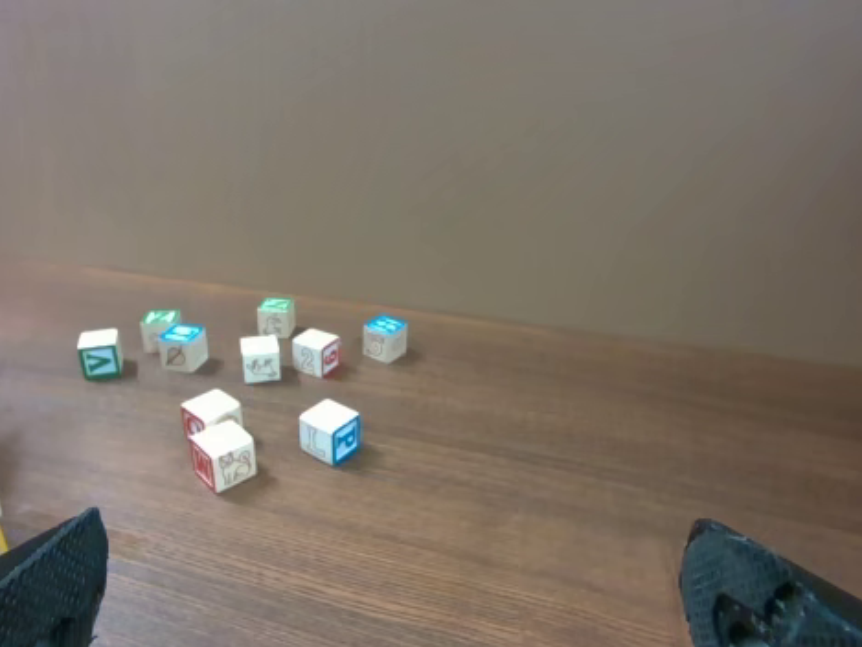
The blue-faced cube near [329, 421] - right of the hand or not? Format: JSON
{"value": false}
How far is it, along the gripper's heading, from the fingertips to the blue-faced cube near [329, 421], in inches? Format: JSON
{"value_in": 10.6}
